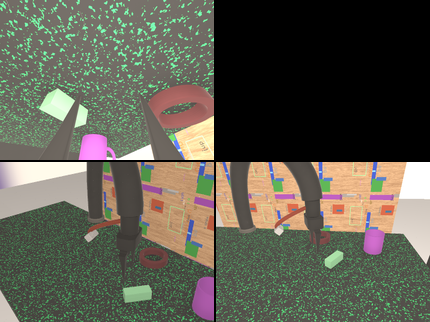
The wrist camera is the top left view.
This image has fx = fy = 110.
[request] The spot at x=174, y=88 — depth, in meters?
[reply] about 0.171m
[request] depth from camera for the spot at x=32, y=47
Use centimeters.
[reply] about 13.4cm
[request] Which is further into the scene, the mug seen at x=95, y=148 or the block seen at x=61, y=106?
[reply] the mug
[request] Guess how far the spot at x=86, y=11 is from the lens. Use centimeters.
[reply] about 10.7cm
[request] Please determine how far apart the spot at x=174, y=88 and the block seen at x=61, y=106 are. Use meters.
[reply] about 0.180m
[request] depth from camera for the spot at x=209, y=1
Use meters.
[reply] about 0.099m
